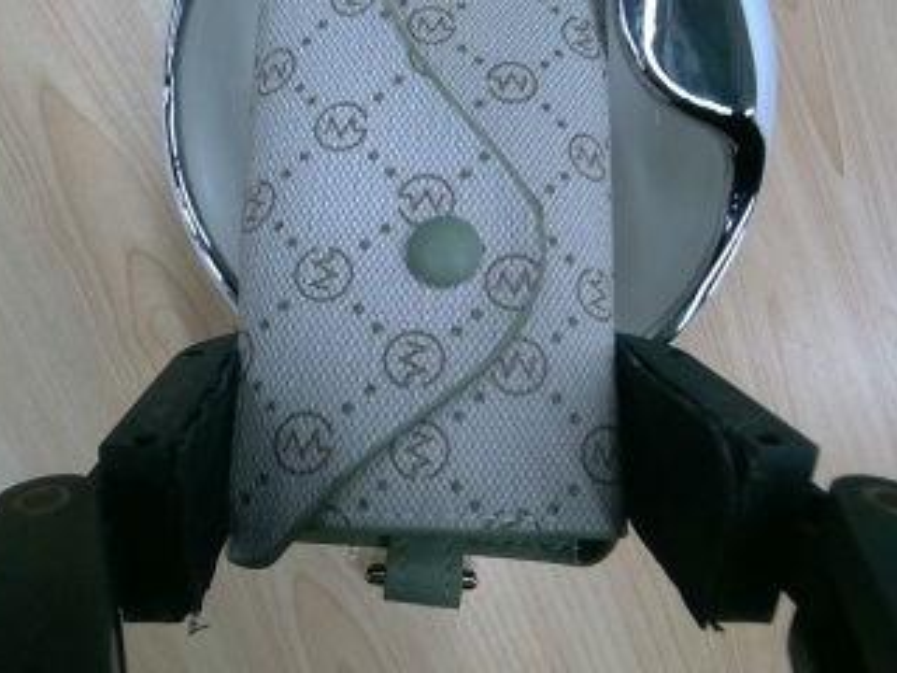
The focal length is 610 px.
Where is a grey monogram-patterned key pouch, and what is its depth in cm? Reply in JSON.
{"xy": [419, 279], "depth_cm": 8.3}
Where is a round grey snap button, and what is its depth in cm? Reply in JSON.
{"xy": [444, 250], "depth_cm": 8.3}
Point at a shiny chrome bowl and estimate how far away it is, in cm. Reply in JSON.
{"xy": [749, 155], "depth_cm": 11.2}
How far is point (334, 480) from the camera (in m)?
0.078
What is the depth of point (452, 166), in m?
0.087
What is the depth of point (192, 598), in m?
0.070
